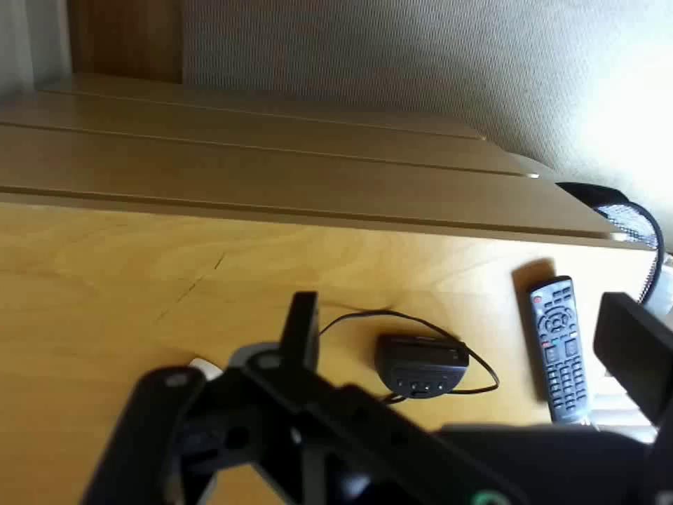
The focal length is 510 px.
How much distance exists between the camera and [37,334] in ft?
1.69

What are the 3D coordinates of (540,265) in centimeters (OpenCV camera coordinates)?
(21.5, 1.4, 53.5)

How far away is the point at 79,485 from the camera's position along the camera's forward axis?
1.996ft

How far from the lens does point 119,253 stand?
48.5cm

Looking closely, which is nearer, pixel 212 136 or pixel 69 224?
pixel 69 224

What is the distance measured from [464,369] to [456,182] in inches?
10.78

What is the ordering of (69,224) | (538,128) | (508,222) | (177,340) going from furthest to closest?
(538,128) > (508,222) > (177,340) > (69,224)

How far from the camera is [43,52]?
1004mm

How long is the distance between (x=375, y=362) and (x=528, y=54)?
950mm

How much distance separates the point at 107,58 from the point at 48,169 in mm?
707

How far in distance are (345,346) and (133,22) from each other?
0.92 m

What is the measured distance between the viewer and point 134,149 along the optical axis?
660mm

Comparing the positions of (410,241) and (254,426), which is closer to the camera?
(254,426)

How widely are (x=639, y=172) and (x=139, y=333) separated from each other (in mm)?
1345

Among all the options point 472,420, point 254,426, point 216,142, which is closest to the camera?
point 254,426

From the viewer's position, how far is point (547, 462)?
0.09 metres

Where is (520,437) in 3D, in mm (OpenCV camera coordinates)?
(34, 34, 93)

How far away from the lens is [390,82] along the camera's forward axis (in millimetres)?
1194

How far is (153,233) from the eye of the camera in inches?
18.91

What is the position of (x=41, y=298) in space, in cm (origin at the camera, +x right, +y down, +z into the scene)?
(-28.0, 4.4, 49.9)

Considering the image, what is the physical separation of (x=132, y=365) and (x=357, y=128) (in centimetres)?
60.4

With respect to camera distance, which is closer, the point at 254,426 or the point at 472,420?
the point at 254,426

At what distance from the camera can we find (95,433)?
577 mm
